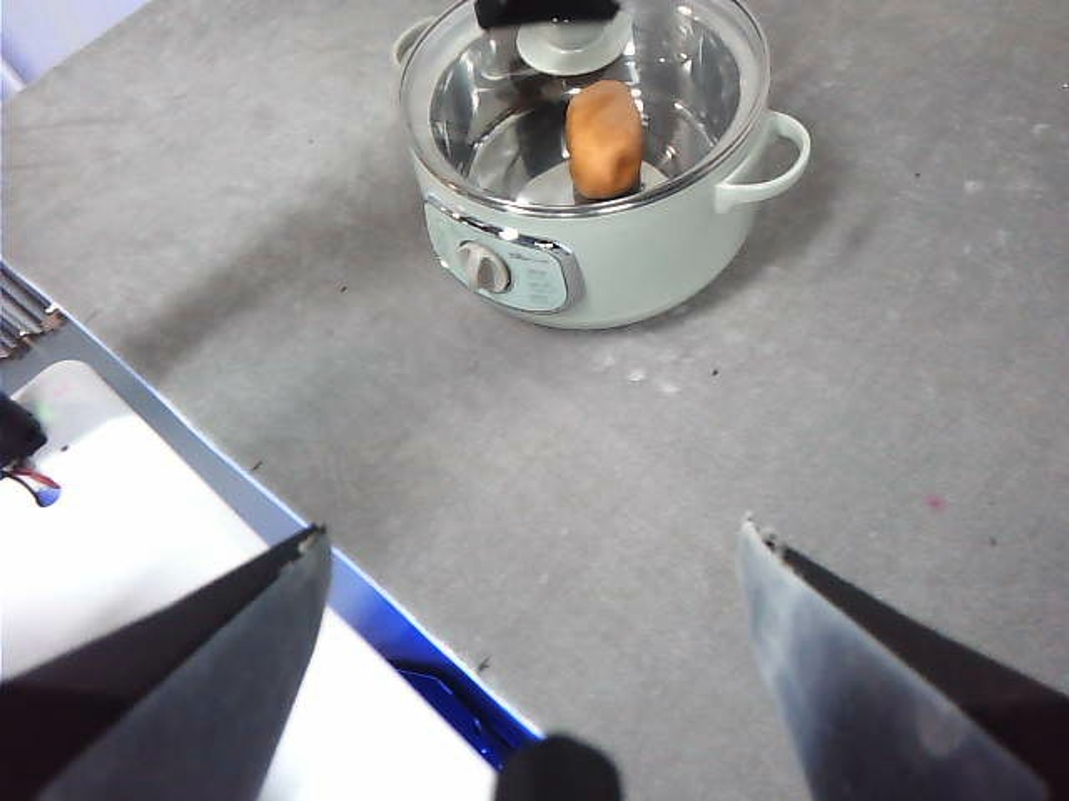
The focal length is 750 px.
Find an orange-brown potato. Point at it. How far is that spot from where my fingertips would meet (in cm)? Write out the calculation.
Where the fingertips would meet: at (547, 543), depth ~ 13.4 cm
Orange-brown potato: at (605, 141), depth ~ 50.4 cm
Ahead = object depth - fingertip depth = 50.4 - 13.4 = 37.0 cm
Right of the fingertips ~ 3.8 cm
Down from the fingertips ~ -19.8 cm
Distance = sqrt(ahead**2 + right**2 + down**2) = sqrt(37.0**2 + 3.8**2 + (-19.8)**2) = 42.1 cm
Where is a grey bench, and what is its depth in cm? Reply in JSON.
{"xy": [670, 436], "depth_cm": 50.5}
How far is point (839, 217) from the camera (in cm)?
57.6
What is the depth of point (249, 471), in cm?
52.8
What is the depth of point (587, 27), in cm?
44.5
